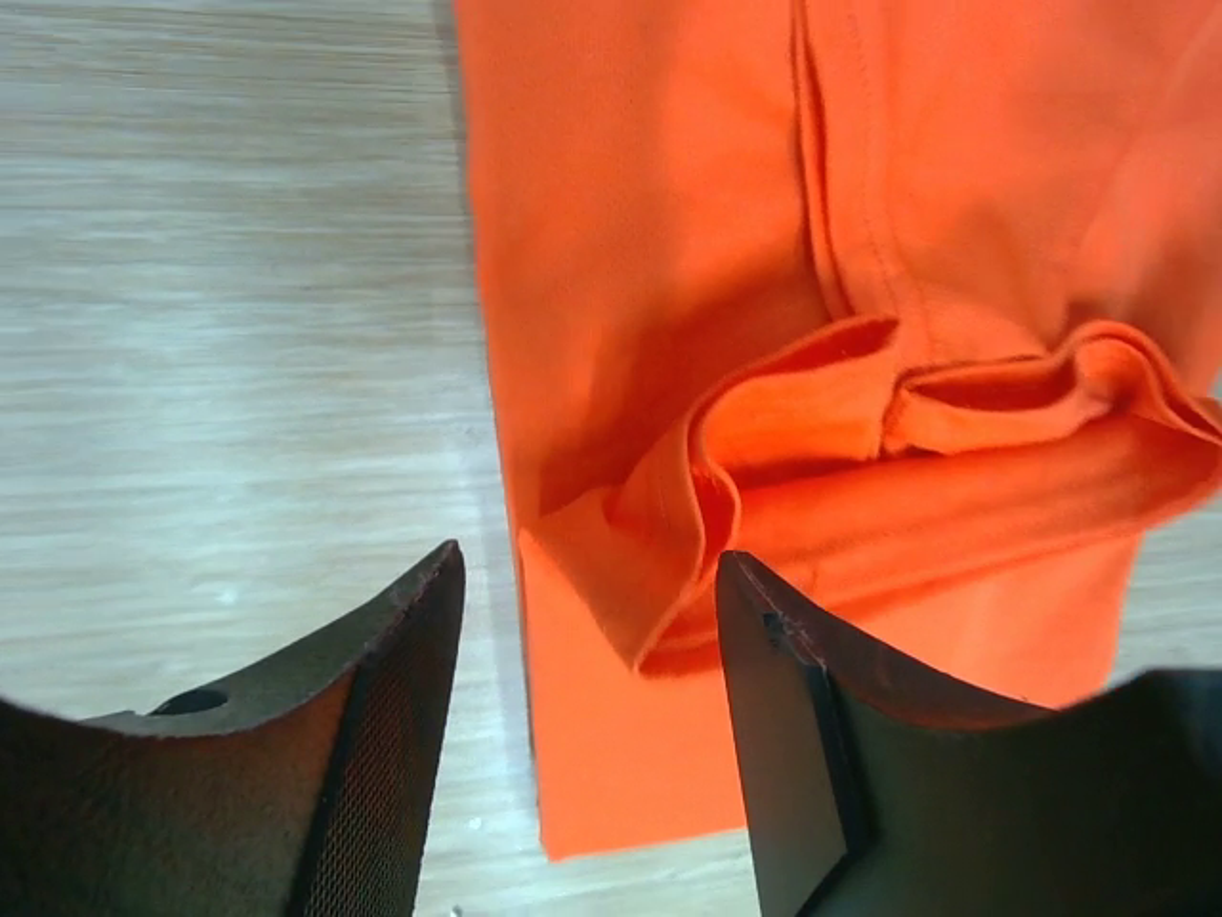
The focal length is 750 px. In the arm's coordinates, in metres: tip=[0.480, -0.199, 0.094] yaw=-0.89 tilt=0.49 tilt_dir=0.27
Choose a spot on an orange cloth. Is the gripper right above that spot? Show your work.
Orange cloth: at (850, 277)
Spot straight below the gripper: (552, 440)
Offset right in the image ≈ 0.076 m
Offset up in the image ≈ 0.043 m
Image right, in the arm's axes = (cos(yaw), sin(yaw)) = (cos(-0.89), sin(-0.89)) = (0.629, -0.777)
Image up, in the arm's axes = (-sin(yaw), cos(yaw)) = (0.777, 0.629)
Move = offset right * image right + offset up * image up = 0.076 * (0.629, -0.777) + 0.043 * (0.777, 0.629) = (0.081, -0.032) m
New position = tip + move = (0.480, -0.199) + (0.081, -0.032) = (0.561, -0.231) m
Length of the move = sqrt(0.081^2 + (-0.032)^2) = 0.087 m
Lined up (within 0.02 m)? 0.087 >= 0.02, so no
